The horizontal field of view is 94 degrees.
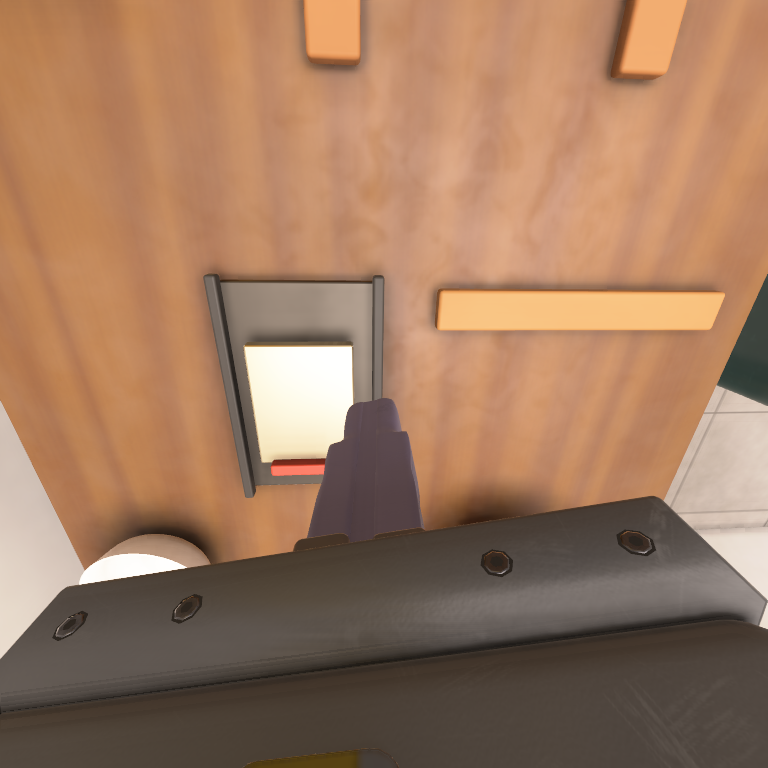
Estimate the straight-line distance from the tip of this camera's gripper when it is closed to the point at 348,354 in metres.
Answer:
0.107

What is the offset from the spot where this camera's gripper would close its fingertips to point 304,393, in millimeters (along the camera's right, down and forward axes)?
(-55, -9, 109)

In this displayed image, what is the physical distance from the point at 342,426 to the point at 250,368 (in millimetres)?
80

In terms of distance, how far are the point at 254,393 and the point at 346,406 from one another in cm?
6.8

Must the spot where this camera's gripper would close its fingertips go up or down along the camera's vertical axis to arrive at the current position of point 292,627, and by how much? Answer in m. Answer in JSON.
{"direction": "down", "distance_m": 0.020}

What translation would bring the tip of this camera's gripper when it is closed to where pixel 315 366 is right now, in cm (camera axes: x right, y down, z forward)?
(-4.5, -2.8, 10.0)

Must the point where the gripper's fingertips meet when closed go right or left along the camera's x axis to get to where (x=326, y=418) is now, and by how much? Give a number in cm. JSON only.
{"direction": "left", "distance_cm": 4.0}

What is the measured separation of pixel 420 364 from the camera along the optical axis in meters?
0.287

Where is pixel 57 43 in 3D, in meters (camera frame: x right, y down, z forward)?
(-0.178, -0.186, 0.193)

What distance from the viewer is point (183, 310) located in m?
0.257

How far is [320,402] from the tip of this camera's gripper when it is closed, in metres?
0.121

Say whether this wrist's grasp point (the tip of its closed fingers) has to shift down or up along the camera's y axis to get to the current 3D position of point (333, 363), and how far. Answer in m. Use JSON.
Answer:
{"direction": "up", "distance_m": 0.030}

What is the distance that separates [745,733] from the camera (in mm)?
33

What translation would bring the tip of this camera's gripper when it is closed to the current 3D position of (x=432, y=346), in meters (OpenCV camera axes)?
(0.042, -0.046, 0.129)

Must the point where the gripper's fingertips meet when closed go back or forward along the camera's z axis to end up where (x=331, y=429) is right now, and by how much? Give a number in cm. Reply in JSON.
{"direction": "forward", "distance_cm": 12.3}

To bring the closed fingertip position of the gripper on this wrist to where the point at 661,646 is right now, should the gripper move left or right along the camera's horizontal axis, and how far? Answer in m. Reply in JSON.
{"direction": "right", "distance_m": 0.035}

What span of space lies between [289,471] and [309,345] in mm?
103

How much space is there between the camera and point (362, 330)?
0.865 feet

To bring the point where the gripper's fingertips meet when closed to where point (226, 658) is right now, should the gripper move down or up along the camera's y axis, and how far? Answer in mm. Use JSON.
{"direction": "down", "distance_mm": 22}

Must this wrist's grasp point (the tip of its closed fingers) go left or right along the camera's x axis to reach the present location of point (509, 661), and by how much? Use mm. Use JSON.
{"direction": "right", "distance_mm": 19}
